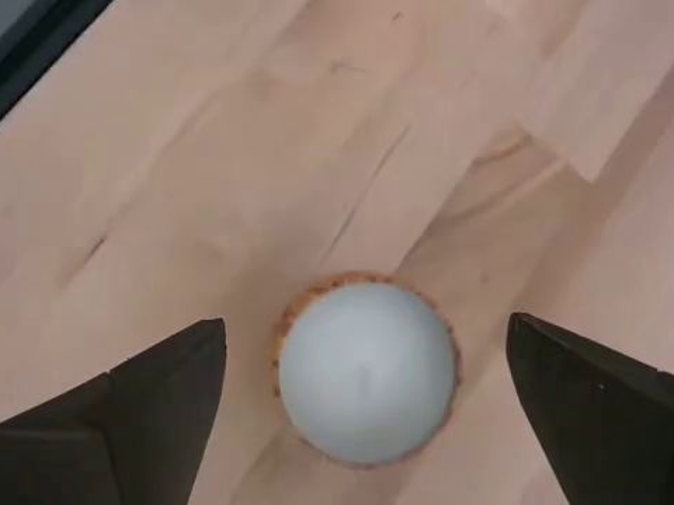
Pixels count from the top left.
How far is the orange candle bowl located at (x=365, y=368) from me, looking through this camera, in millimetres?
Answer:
I'd say 142 mm.
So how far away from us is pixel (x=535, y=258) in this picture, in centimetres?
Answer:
Approximately 18.8 cm.
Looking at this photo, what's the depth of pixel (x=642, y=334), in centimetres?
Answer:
Looks like 19.2 cm.
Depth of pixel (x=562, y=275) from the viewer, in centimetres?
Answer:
Roughly 18.9 cm.
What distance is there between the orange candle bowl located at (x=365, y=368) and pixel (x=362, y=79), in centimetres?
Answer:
Straight line: 11.5 cm.
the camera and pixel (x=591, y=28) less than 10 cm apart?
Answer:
no
